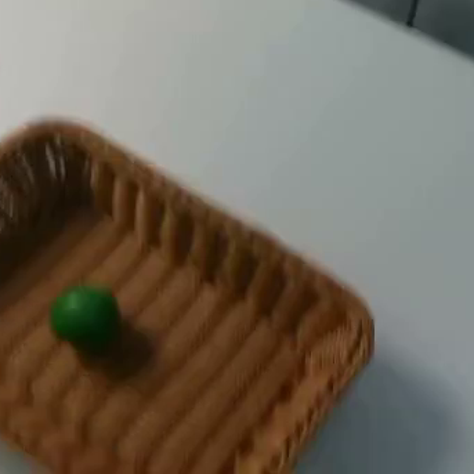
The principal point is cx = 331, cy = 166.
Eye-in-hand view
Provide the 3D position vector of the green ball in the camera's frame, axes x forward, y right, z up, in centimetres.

48.5, -14.0, -8.6

